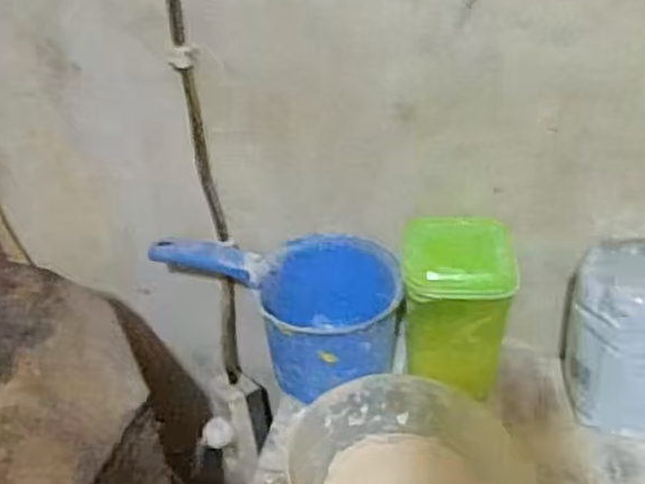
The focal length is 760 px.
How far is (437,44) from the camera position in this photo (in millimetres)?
613

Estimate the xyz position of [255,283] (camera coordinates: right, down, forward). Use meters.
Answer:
(-0.062, 0.039, 0.705)

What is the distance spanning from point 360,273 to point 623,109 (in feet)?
0.919

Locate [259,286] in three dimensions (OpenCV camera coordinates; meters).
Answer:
(-0.059, 0.042, 0.705)

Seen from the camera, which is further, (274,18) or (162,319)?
(162,319)

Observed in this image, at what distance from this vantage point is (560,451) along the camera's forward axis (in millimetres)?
683

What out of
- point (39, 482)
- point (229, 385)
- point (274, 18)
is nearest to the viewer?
point (39, 482)

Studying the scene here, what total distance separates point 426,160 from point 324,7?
0.522 ft

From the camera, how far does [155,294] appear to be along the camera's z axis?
2.856 feet

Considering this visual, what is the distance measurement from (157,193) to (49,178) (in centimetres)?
11.2

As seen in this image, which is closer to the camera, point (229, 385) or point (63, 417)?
point (63, 417)

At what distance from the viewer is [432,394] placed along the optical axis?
0.640 m

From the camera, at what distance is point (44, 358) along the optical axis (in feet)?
2.007

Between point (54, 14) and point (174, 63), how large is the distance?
11.2 cm

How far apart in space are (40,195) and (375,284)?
1.203 feet

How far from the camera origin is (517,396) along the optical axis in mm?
730

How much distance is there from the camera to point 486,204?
68.3 centimetres

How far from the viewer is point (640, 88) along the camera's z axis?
59.6 cm

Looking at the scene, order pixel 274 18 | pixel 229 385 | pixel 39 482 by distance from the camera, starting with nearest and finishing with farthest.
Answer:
pixel 39 482 < pixel 274 18 < pixel 229 385

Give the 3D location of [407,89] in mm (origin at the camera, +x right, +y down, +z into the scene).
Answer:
(73, -130, 642)

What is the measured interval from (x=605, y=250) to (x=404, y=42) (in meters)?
0.267

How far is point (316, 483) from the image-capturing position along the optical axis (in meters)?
0.614

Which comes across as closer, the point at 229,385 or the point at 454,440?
the point at 454,440
